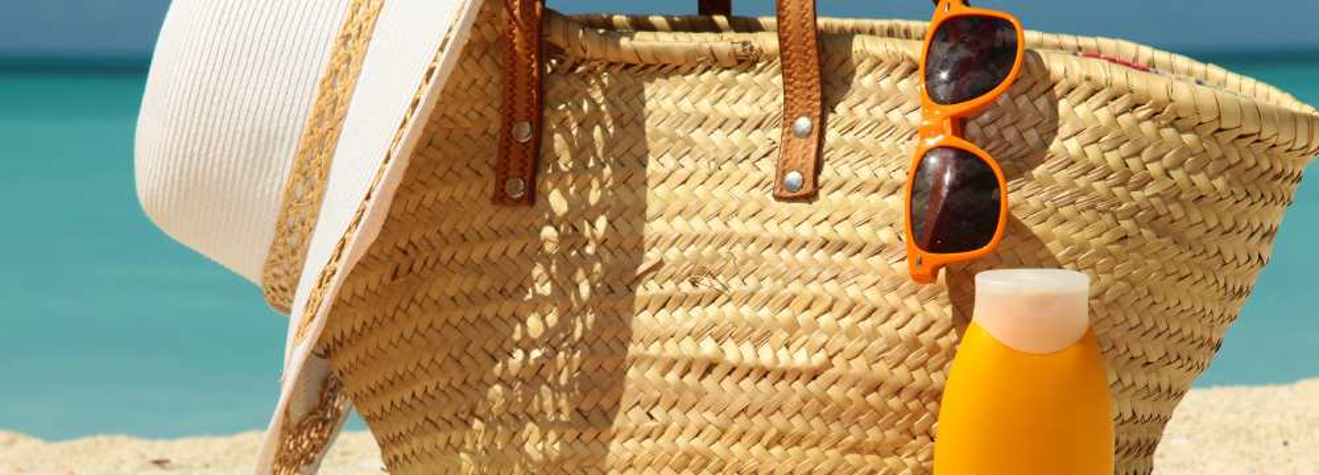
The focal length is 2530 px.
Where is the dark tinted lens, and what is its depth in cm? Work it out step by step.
Pixel: (954, 202)
Edge pixels: (952, 252), (954, 148)
Size in pixels = sqrt((954 - 952)^2 + (252 - 148)^2) = 104 px
Real size: about 4.5 cm
Depth = focal length * real size / size in pixels = 2530 * 4.5 / 104 = 109.5 cm
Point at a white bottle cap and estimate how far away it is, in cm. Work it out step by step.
Pixel: (1033, 308)
Edge pixels: (976, 302), (1088, 312)
Size in pixels = sqrt((1088 - 976)^2 + (312 - 302)^2) = 112 px
Real size: about 4.7 cm
Depth = focal length * real size / size in pixels = 2530 * 4.7 / 112 = 106.2 cm
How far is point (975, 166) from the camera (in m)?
1.089
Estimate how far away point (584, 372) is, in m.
1.194
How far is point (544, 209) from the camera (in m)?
1.202
